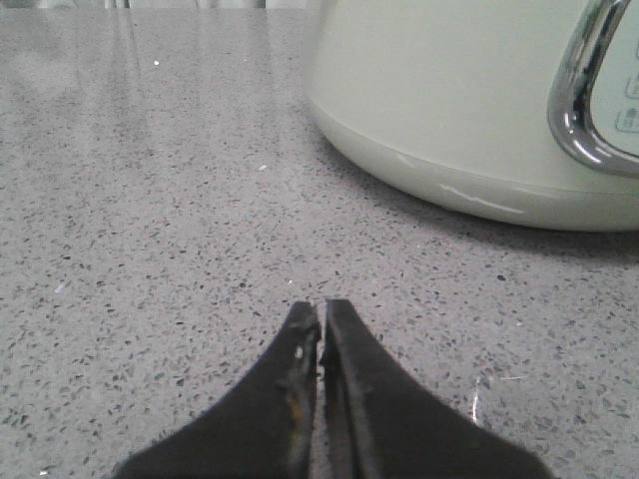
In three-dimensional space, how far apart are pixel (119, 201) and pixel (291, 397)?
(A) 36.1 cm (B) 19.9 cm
B
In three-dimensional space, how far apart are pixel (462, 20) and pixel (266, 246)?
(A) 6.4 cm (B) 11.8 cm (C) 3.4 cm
B
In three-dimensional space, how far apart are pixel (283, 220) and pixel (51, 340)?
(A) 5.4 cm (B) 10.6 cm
B
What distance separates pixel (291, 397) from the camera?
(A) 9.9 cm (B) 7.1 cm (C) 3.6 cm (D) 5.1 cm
B
